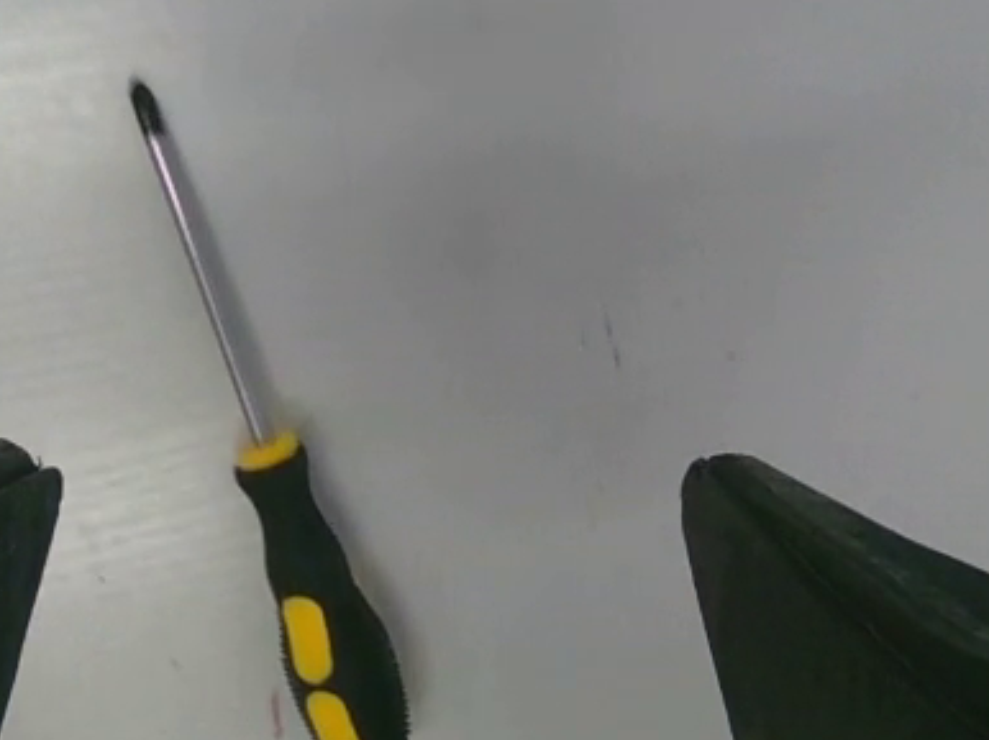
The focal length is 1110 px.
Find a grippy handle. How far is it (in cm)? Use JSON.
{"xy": [321, 649], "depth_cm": 29.6}
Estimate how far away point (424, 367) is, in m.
0.310
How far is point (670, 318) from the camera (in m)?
0.317
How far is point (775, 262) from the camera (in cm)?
31.8
